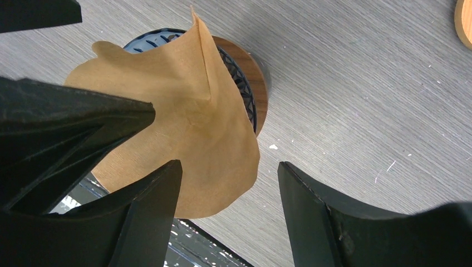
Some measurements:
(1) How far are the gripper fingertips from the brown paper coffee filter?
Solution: 6.1 cm
